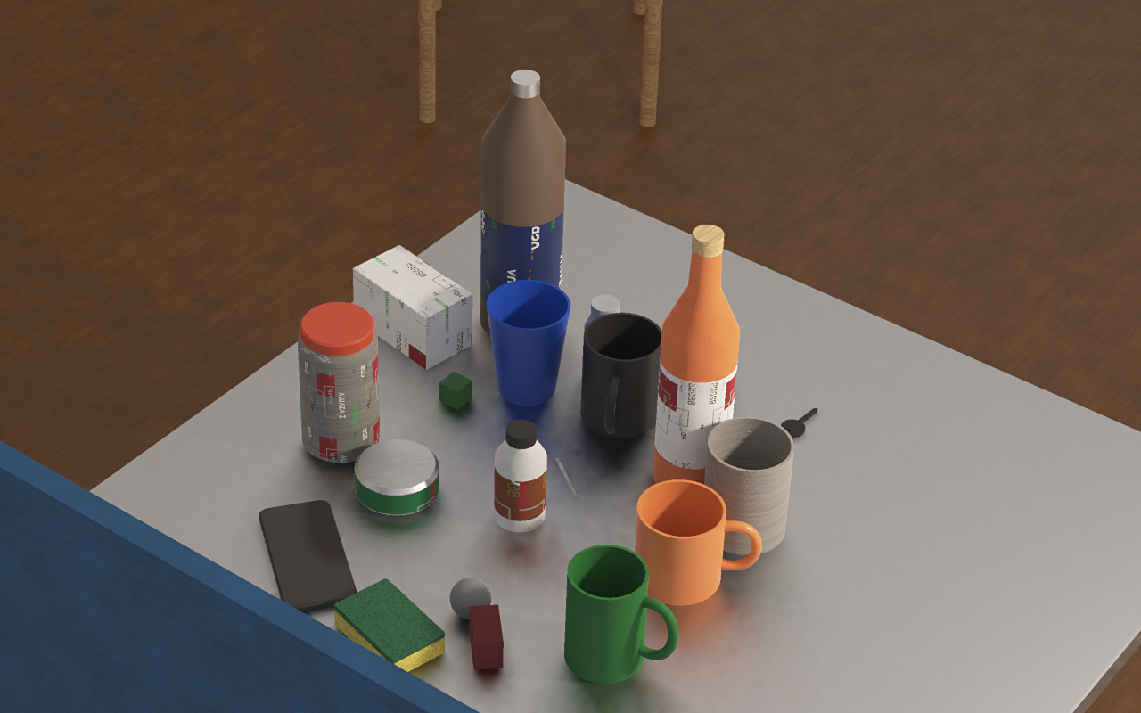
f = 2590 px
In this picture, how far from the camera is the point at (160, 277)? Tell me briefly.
Estimated at 4.08 m.
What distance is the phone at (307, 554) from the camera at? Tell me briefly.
I'd say 2.52 m.
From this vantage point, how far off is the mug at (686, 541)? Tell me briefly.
I'd estimate 2.44 m.
